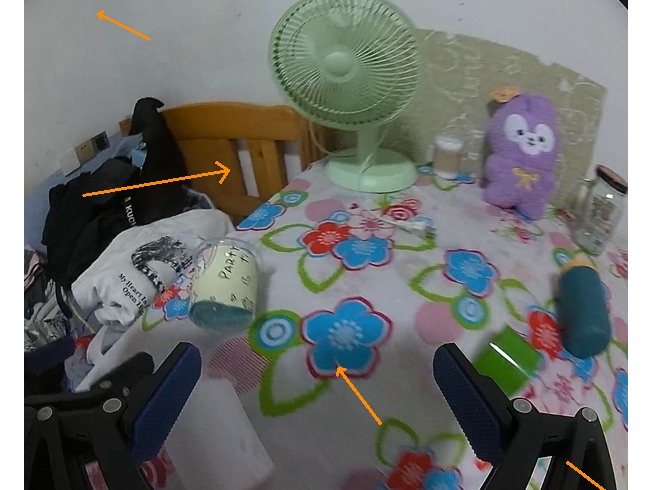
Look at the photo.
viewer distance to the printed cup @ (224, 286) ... 23 cm
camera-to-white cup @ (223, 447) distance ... 13 cm
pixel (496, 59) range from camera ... 35 cm
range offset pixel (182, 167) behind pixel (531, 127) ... 51 cm
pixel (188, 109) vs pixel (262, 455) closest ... pixel (262, 455)
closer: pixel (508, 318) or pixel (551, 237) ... pixel (508, 318)
